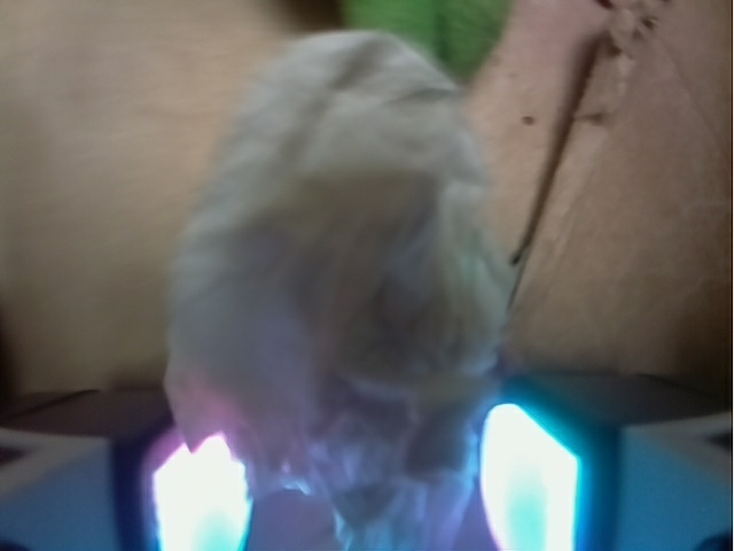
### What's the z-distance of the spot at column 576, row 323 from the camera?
2.7 inches

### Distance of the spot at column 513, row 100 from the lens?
2.4 inches

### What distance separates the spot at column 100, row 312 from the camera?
2.7 inches

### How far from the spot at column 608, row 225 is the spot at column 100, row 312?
3.7 inches

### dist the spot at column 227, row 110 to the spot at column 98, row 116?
0.9 inches

